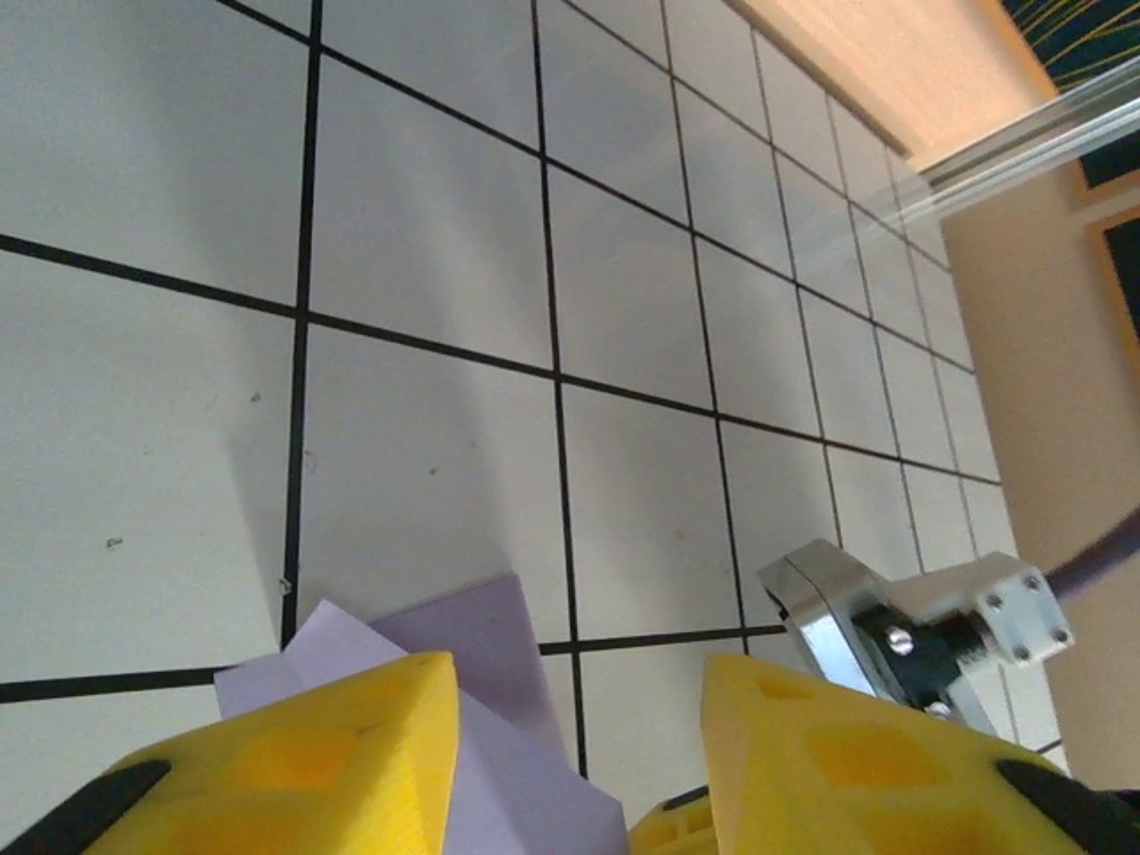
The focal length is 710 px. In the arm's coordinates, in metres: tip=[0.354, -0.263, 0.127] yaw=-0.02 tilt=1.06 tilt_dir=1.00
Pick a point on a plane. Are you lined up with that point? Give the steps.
Plane: at (490, 651)
Where the gripper would land if it went straight down: (255, 696)
Offset right in the picture ≈ 0.071 m
Offset up in the picture ≈ 0.014 m
Picture right, in the arm's axes = (cos(yaw), sin(yaw)) = (cos(-0.02), sin(-0.02)) = (1.000, -0.020)
Picture up, in the arm's axes = (-sin(yaw), cos(yaw)) = (0.020, 1.000)
Move = offset right · picture right + offset up · picture up = 0.071 · (1.000, -0.020) + 0.014 · (0.020, 1.000) = (0.071, 0.013) m
Target = tip + move = (0.354, -0.263) + (0.071, 0.013) = (0.425, -0.250) m
Distance to move = √(0.071² + 0.013²) = 0.072 m
Lined up (within 0.02 m)? 0.072 ≥ 0.02, so no
